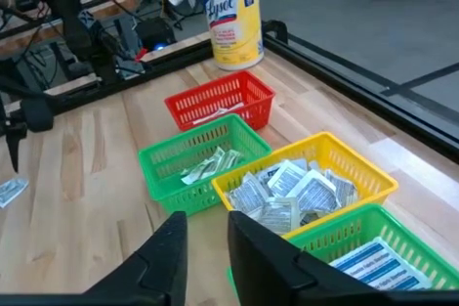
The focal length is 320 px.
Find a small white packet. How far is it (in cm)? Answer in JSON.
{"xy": [314, 190], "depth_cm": 31.1}
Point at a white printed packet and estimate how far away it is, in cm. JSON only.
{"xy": [373, 263], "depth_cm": 26.5}
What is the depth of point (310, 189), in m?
0.31
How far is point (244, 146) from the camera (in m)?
0.42
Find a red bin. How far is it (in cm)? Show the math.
Position in the image: (195, 106)
Opposite edges: (165, 101), (271, 99)
Apparent size = sqrt((271 - 165)^2 + (101 - 99)^2) = 106 px
True size: about 17.2 cm
Depth = focal length * true size / apparent size = 320 * 17.2 / 106 = 51.9 cm
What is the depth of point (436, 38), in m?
2.04
